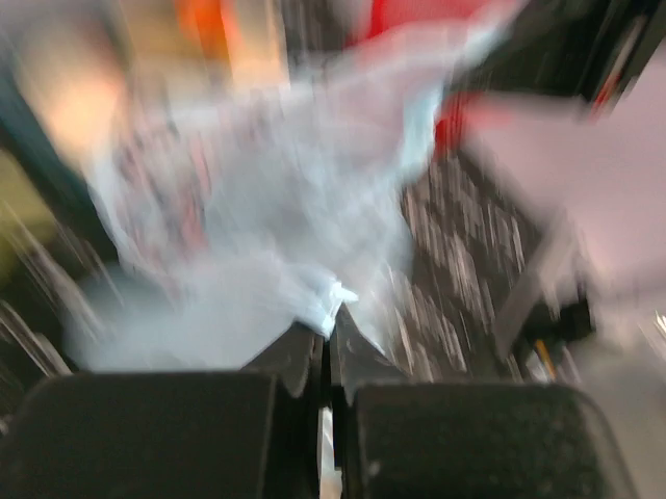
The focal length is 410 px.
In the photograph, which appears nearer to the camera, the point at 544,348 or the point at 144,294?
the point at 144,294

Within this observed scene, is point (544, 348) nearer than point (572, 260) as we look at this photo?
Yes

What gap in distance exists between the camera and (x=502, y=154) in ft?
2.806

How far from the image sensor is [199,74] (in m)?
0.530

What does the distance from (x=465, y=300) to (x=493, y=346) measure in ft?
0.286

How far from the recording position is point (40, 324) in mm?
423

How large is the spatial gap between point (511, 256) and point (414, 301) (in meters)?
0.261

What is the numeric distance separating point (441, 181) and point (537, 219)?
246 mm

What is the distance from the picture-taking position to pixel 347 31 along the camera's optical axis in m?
0.830

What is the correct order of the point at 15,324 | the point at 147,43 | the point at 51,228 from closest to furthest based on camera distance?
the point at 15,324
the point at 51,228
the point at 147,43

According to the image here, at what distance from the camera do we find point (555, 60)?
9.52 inches

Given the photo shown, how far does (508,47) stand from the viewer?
24.4 centimetres

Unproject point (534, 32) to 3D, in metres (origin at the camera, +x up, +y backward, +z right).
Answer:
(0.129, -0.234, 0.117)

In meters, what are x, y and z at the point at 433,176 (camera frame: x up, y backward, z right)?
(0.146, -0.765, 0.187)

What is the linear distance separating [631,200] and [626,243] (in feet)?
0.338

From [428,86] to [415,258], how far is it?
16.91 inches

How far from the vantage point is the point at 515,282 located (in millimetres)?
748

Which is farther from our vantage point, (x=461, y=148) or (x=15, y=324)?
(x=461, y=148)

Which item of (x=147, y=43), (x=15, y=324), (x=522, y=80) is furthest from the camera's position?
(x=147, y=43)

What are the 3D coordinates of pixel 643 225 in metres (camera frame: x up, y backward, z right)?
(0.055, -0.772, 0.595)

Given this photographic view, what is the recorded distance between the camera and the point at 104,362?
0.434m

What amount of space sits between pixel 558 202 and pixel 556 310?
1.070ft

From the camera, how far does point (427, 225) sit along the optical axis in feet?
2.330
